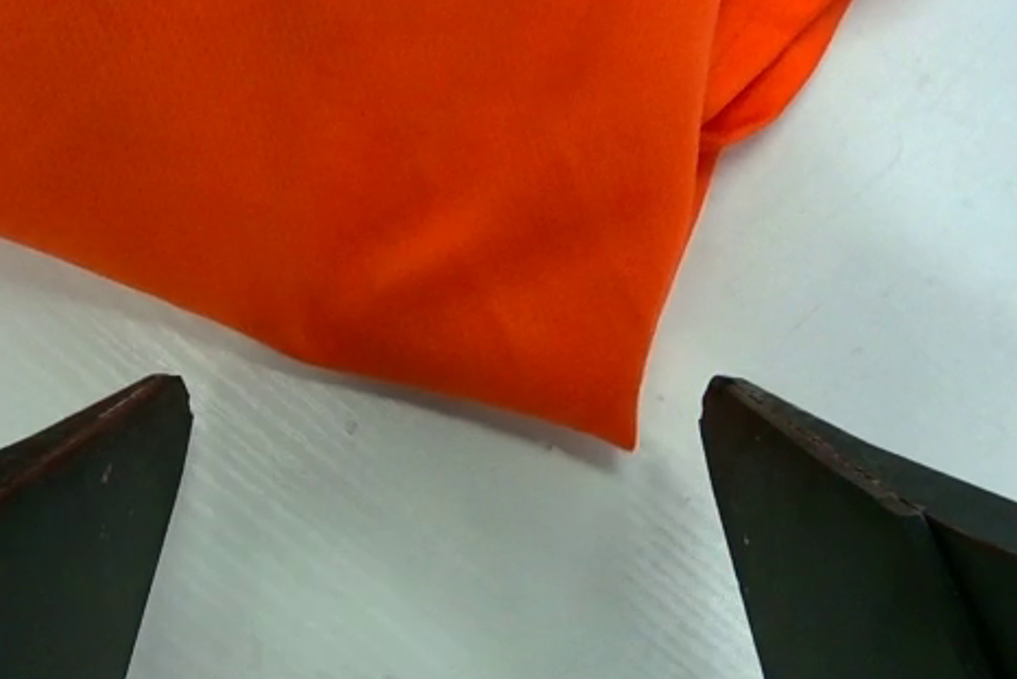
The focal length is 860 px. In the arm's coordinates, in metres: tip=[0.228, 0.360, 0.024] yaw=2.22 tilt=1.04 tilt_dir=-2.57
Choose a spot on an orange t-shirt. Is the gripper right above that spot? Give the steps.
Orange t-shirt: pixel (363, 55)
Where the gripper would land: (430, 400)
Gap right in the picture ≈ -0.015 m
Gap up in the picture ≈ 0.056 m
Picture right, in the arm's axes = (cos(yaw), sin(yaw)) = (cos(2.22), sin(2.22)) = (-0.605, 0.797)
Picture up, in the arm's axes = (-sin(yaw), cos(yaw)) = (-0.797, -0.605)
Move = gap right × picture right + gap up × picture up = -0.015 × (-0.605, 0.797) + 0.056 × (-0.797, -0.605) = (-0.036, -0.046) m
Goal = tip + move = (0.228, 0.360) + (-0.036, -0.046) = (0.192, 0.314) m
Distance to move = √((-0.036)² + (-0.046)²) = 0.058 m
Lined up (within 0.02 m)? 0.058 ≥ 0.02, so no
